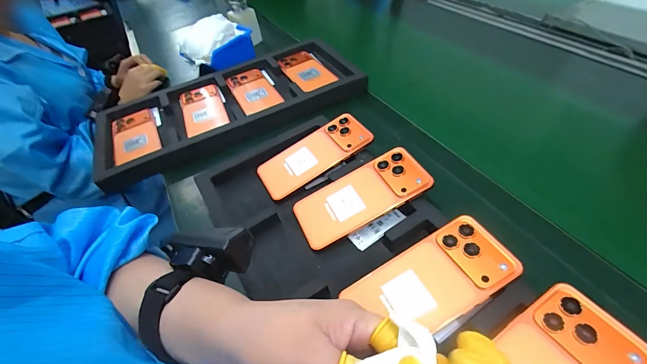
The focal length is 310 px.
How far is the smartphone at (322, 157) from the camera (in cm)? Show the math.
Edges: (264, 186), (362, 124)
True size across the line of sight ≈ 16.7 cm
Apparent size = sqrt((362 - 264)^2 + (186 - 124)^2) = 116 px
Distance from the camera = focal length * true size / apparent size = 310 * 16.7 / 116 = 44.6 cm
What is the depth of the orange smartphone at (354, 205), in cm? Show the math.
Edges: (301, 230), (421, 165)
True size across the line of sight ≈ 16.8 cm
Apparent size = sqrt((421 - 301)^2 + (230 - 165)^2) = 136 px
Distance from the camera = focal length * true size / apparent size = 310 * 16.8 / 136 = 38.3 cm
